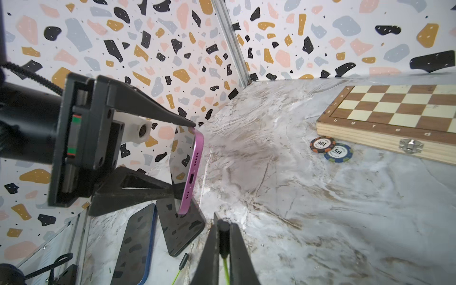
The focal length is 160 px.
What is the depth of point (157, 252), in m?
0.280
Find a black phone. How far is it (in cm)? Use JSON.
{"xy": [181, 227], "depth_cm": 28.7}
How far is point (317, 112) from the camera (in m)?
0.360
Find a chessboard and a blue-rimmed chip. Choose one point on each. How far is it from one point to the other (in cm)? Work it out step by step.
Chessboard: at (374, 115), depth: about 24.9 cm
Blue-rimmed chip: at (341, 153), depth: about 25.9 cm
Offset in the image plane: about 7.3 cm
Depth offset = 25.9 - 24.9 = 1.0 cm
Total distance = sqrt(offset in the image plane^2 + depth offset^2) = sqrt(7.3^2 + 1.0^2) = 7.4 cm
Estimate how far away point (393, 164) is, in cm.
21.7
